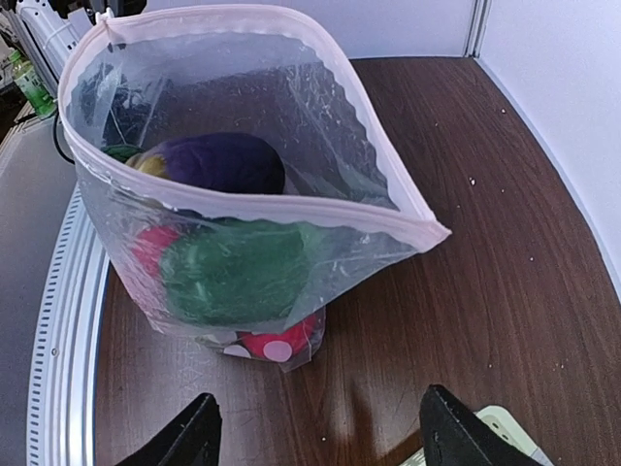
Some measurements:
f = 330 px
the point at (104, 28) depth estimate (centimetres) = 13
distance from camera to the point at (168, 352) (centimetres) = 33
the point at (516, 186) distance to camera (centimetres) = 42
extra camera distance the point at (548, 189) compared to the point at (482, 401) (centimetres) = 14
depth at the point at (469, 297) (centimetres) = 34
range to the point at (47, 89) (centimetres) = 59
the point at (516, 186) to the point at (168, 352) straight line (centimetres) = 52
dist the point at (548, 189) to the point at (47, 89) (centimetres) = 110
